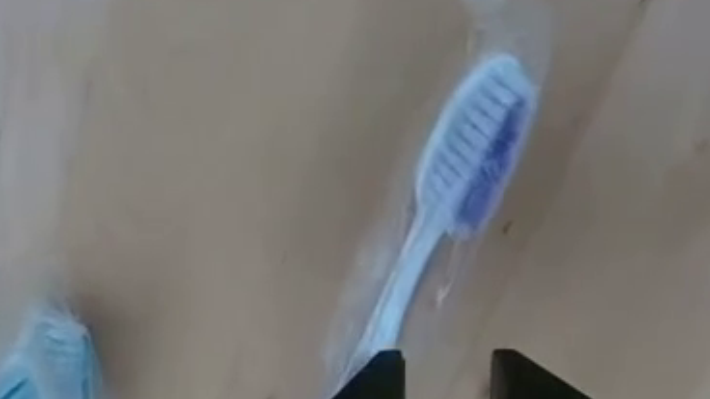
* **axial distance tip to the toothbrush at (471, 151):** 1.9 cm
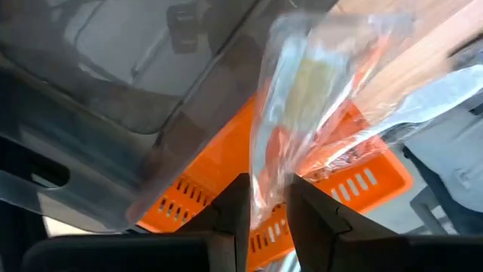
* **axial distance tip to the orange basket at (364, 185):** 5.0 cm
